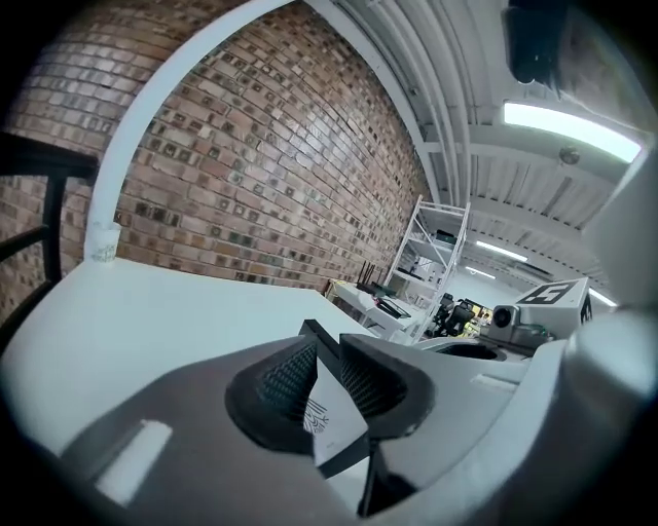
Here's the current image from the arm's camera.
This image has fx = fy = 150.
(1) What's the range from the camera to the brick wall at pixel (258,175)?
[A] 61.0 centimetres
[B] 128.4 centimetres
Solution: [A]
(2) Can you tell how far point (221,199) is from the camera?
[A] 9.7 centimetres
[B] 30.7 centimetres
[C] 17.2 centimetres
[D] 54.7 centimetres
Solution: [D]
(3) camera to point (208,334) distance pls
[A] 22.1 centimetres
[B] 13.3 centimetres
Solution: [A]
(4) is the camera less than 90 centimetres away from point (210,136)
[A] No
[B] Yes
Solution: [B]
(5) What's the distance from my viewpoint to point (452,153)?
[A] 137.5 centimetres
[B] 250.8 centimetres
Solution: [A]
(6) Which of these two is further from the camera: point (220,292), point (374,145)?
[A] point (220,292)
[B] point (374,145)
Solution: [B]
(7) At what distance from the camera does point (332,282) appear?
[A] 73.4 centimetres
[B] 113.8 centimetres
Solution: [B]
